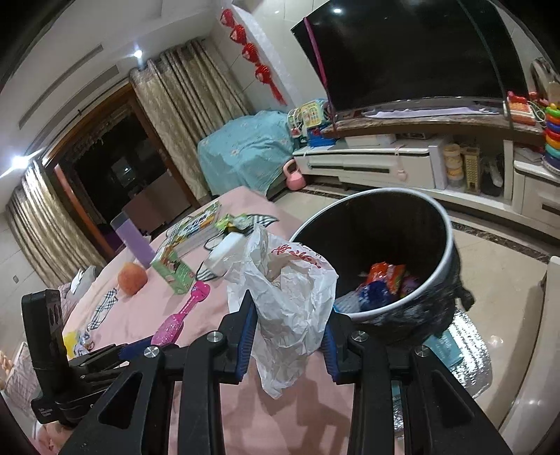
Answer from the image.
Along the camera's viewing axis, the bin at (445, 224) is 171 millimetres out.
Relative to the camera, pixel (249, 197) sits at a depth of 638 millimetres.
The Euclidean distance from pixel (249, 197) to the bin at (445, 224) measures 550 millimetres.
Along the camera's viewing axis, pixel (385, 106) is 909 millimetres out.
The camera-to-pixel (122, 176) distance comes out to 2862 millimetres.
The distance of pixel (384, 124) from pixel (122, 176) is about 3925 millimetres.
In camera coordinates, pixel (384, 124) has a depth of 836 millimetres.
